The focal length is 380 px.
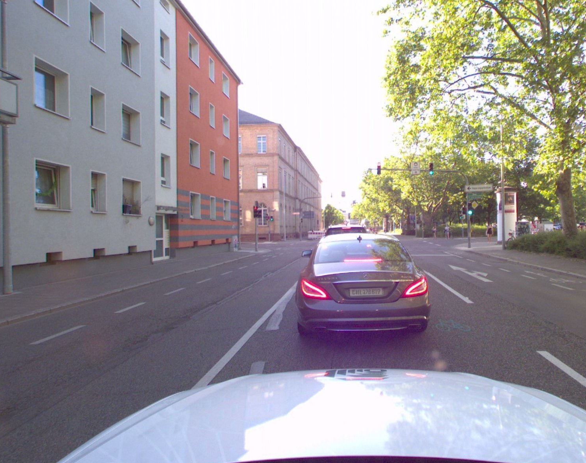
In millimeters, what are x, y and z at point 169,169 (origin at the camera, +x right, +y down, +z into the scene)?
(-5546, -2870, 18784)

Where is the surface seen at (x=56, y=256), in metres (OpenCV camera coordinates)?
(-6.69, 0.69, 12.26)

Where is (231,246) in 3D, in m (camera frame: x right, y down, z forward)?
(-3.97, 1.00, 27.05)

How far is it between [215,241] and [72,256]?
11.7 meters

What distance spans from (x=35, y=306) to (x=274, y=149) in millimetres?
38209

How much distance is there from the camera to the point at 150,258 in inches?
677

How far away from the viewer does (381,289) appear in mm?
4577

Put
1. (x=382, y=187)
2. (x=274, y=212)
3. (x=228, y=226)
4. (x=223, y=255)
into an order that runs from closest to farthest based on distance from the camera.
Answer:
(x=223, y=255) < (x=228, y=226) < (x=274, y=212) < (x=382, y=187)

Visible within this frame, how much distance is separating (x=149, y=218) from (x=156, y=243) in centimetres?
122

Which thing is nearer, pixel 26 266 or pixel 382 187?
pixel 26 266

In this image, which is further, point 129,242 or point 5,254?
point 129,242

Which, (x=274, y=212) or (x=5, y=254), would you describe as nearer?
(x=5, y=254)

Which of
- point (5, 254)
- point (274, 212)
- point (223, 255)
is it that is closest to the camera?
point (5, 254)

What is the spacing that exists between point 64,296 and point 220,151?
16.6 m

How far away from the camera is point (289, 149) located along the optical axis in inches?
2064

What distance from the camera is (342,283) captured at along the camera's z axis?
14.8ft

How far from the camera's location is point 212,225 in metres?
23.5

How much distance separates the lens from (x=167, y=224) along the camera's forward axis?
63.7 feet

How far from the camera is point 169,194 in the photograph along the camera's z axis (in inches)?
737

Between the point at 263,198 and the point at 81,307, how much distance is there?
37.0m

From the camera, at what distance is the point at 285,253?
24.5 meters

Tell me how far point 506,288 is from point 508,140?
48.2 feet

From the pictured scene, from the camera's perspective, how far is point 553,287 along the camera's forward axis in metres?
8.60
